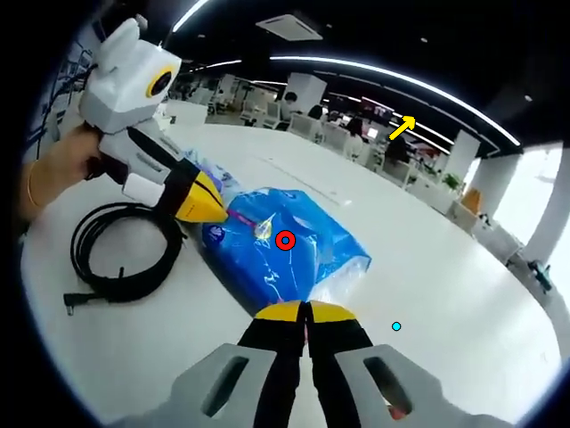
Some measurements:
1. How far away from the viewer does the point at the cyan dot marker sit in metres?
~0.16 m
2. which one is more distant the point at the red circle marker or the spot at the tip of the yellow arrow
The spot at the tip of the yellow arrow
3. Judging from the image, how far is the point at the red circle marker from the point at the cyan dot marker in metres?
~0.15 m
